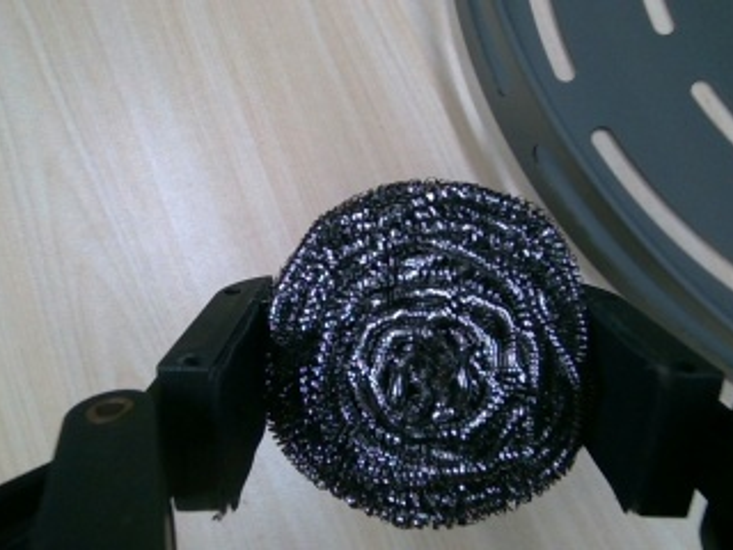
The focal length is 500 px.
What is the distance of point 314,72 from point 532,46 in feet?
0.271

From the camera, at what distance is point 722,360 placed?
0.173m

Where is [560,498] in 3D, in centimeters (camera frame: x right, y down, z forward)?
(6.8, 7.8, 17.4)

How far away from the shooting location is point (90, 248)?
0.191m

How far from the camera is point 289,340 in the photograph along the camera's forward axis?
7.2 cm

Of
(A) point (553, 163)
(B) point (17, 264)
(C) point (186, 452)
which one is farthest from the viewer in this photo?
(B) point (17, 264)

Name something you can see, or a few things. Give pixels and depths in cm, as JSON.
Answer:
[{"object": "round steel-wool scourer", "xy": [429, 367], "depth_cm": 6.5}]

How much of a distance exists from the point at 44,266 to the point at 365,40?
152 mm

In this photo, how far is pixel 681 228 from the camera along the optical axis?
17.9cm

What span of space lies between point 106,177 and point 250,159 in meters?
0.058

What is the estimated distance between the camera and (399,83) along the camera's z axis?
18.9cm

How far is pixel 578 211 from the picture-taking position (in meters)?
0.168

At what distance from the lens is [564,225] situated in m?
0.177

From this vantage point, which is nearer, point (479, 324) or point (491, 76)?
point (479, 324)

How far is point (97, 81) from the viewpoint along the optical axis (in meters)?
0.196

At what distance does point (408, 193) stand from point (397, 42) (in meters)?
0.142

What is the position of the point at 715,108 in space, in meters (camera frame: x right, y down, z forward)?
(0.127, -0.061, 0.181)

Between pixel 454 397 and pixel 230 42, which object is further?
pixel 230 42
